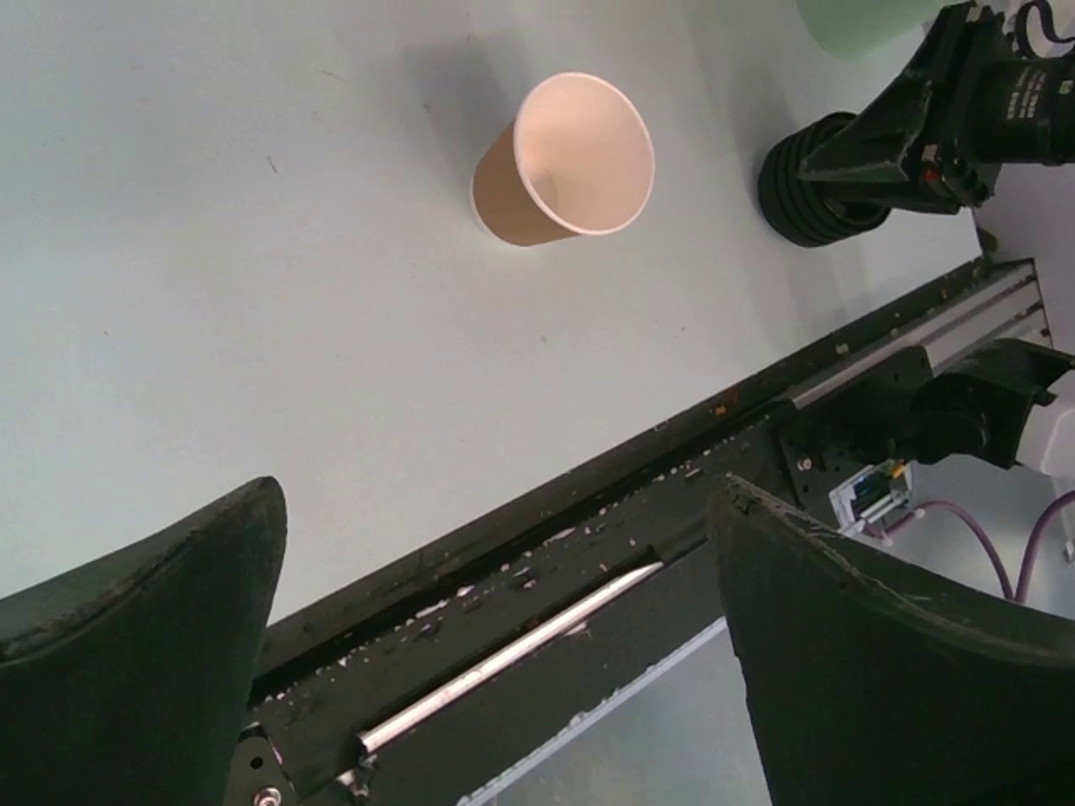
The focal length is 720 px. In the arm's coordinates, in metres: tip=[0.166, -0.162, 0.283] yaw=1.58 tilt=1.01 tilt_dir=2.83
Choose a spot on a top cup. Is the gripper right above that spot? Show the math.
Top cup: at (565, 168)
Where the gripper would land: (274, 462)
Offset right in the picture: about 0.176 m
Offset up in the picture: about 0.185 m
Picture right, in the arm's axes = (cos(yaw), sin(yaw)) = (cos(1.58), sin(1.58)) = (-0.009, 1.000)
Picture up, in the arm's axes = (-sin(yaw), cos(yaw)) = (-1.000, -0.009)
Move = offset right * picture right + offset up * picture up = 0.176 * (-0.009, 1.000) + 0.185 * (-1.000, -0.009) = (-0.187, 0.174) m
New position = tip + move = (0.166, -0.162) + (-0.187, 0.174) = (-0.021, 0.012) m
Distance to move = sqrt((-0.187)^2 + 0.174^2) = 0.255 m
Lined up (within 0.02 m)? 0.255 >= 0.02, so no
